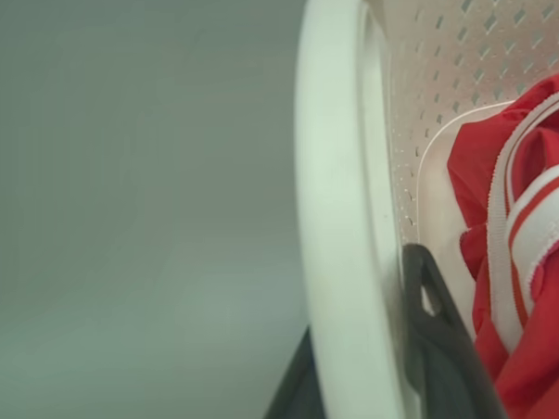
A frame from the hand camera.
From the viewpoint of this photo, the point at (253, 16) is 27 centimetres away.
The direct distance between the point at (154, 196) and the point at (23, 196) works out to 7 centimetres.
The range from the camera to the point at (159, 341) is 23 centimetres.
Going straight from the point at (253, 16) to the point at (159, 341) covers 18 centimetres.
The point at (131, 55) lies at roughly 27 centimetres from the camera.
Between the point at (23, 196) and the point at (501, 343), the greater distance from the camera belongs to the point at (23, 196).
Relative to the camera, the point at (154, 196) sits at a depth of 25 centimetres.
